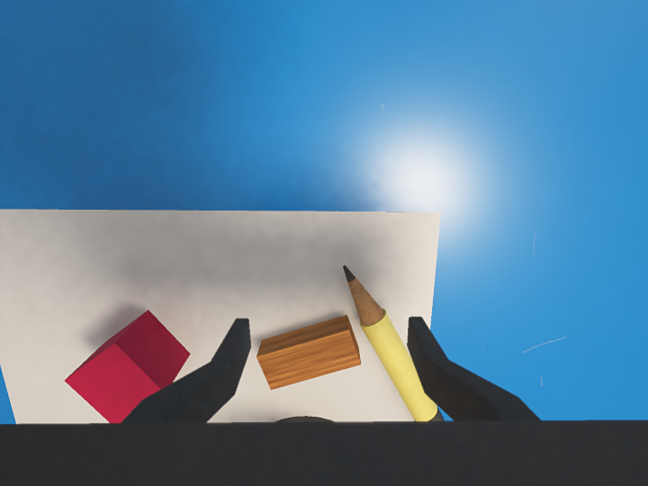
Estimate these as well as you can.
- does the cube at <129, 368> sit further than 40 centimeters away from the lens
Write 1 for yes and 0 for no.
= 0
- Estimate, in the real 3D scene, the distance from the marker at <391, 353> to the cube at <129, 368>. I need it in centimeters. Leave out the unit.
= 13.2
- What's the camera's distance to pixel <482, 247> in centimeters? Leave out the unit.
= 20.1
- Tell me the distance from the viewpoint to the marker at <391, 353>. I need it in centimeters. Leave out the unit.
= 20.1
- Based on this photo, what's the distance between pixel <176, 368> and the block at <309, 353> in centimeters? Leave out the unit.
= 7.2
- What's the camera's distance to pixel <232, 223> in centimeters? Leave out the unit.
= 19.8
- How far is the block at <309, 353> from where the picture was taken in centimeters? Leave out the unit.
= 20.0
